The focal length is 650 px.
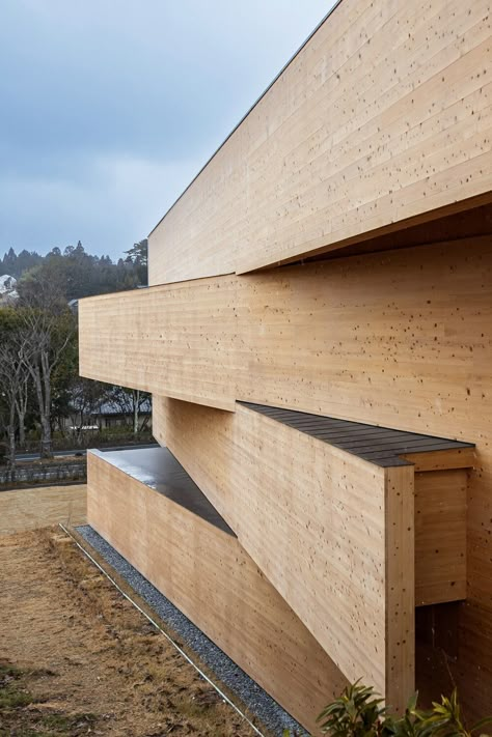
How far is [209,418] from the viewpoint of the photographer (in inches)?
363

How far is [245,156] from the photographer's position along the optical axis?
24.9 ft

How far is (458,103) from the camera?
334cm

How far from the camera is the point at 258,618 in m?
7.84

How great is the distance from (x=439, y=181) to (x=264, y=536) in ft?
13.4

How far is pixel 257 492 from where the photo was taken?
6648mm

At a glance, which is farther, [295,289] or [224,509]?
[224,509]

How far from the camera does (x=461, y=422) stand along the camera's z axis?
482 cm

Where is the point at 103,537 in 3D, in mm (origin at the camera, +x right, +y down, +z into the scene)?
(-3284, 3893, 14945)

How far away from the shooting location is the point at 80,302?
14.1 meters

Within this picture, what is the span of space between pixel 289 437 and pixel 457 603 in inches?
71.8

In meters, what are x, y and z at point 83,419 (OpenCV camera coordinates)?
(-8.04, 2.52, 32.16)

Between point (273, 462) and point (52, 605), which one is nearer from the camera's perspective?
point (273, 462)

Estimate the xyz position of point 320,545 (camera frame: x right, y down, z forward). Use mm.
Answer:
(558, 1335, 4887)

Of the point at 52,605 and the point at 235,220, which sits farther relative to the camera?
the point at 52,605

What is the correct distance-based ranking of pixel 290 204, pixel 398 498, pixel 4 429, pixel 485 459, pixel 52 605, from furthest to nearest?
pixel 4 429 → pixel 52 605 → pixel 290 204 → pixel 485 459 → pixel 398 498

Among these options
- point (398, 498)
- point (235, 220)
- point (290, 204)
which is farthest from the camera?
point (235, 220)

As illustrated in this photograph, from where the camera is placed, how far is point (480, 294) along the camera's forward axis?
464cm

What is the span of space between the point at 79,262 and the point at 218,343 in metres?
54.9

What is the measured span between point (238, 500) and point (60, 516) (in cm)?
1098

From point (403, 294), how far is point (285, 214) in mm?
1421

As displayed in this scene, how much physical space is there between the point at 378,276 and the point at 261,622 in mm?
4518

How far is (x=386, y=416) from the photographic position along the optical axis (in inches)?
221
